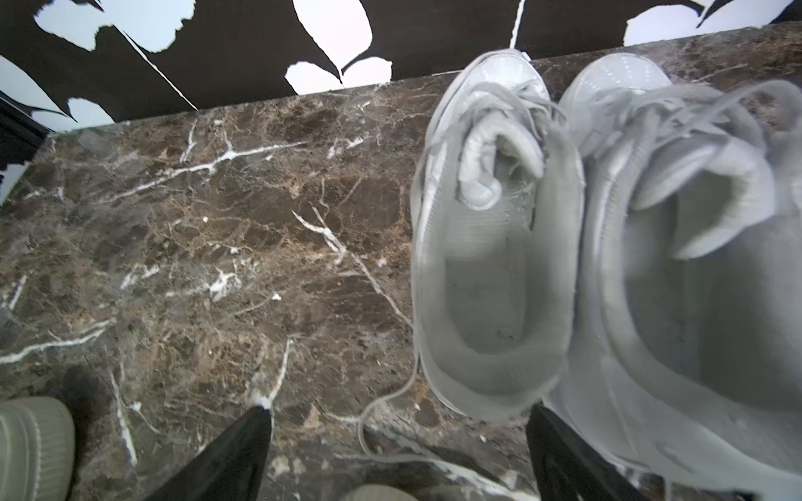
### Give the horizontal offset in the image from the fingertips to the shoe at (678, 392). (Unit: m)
right by 0.086 meters

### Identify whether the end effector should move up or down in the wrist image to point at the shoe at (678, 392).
up

